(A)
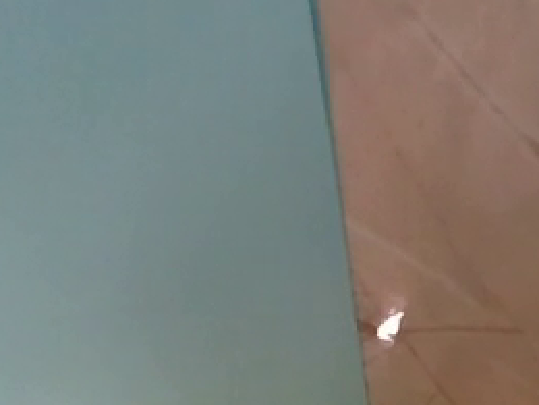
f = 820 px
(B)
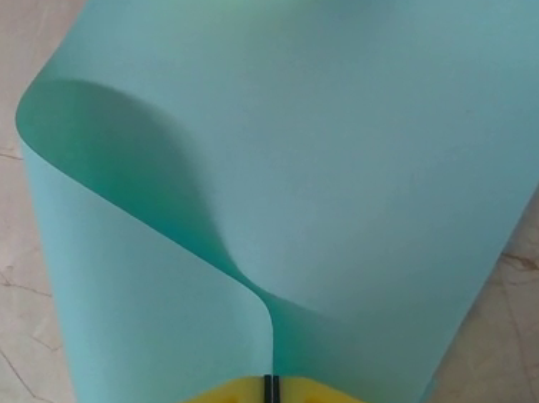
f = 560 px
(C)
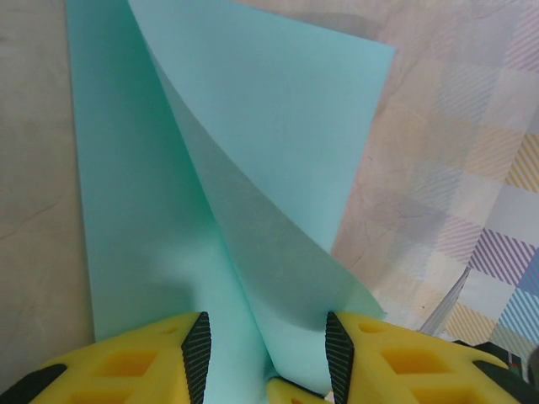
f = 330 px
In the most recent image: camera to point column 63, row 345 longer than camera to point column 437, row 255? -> Nope.
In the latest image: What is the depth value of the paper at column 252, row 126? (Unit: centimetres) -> 8.4
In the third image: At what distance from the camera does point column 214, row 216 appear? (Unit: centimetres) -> 8.4
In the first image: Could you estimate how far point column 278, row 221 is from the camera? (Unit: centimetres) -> 6.9
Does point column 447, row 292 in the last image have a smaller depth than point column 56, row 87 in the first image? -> Nope.
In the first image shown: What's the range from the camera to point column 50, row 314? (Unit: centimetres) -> 8.9
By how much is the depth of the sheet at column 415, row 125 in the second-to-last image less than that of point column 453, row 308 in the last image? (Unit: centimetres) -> 54.9
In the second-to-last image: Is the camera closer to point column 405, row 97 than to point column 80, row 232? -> Yep.
